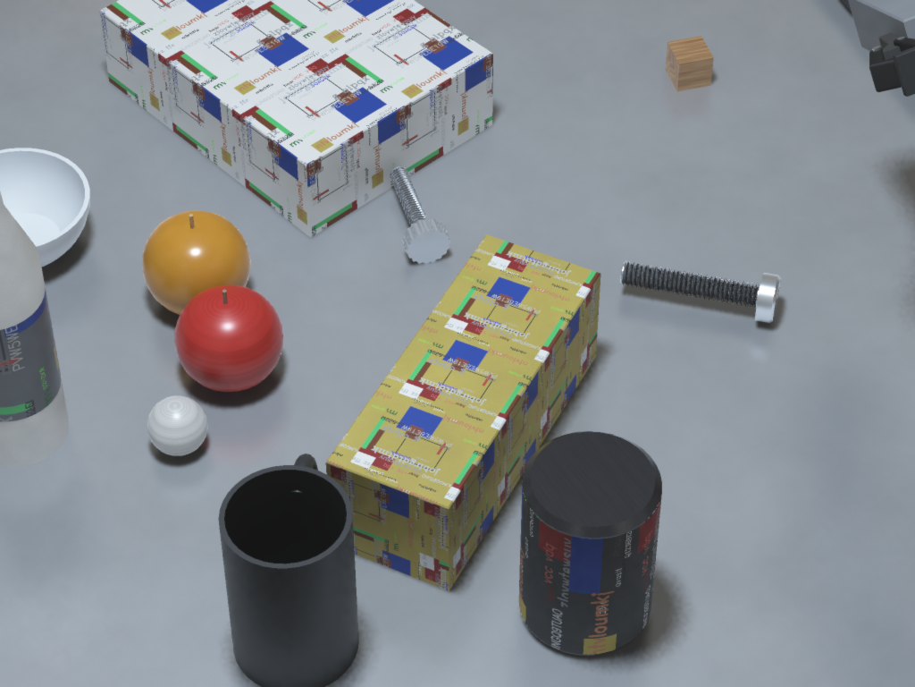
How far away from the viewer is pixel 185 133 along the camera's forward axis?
1.597 meters

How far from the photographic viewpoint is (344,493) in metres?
1.245

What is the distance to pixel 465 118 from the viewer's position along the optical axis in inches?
62.48

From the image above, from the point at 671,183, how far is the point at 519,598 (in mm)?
371

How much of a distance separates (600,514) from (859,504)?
21.8 centimetres

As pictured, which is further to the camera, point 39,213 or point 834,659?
point 39,213

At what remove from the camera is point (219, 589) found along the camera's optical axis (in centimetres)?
133.8

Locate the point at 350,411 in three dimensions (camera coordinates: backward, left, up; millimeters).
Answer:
(-1432, 65, -41)

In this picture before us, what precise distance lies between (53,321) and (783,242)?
47.0 centimetres

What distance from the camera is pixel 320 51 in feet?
5.147

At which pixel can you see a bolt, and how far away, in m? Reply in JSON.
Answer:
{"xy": [707, 287], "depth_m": 1.479}

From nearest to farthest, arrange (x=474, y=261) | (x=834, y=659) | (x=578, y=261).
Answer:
1. (x=834, y=659)
2. (x=474, y=261)
3. (x=578, y=261)

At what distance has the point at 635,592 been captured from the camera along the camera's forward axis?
1276mm

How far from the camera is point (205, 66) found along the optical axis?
155.8cm

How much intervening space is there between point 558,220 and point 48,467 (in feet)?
1.226

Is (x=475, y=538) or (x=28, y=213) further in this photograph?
(x=28, y=213)

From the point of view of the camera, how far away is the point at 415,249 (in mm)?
1509

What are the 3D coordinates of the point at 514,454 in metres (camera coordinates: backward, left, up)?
(-1.367, -0.033, -0.064)
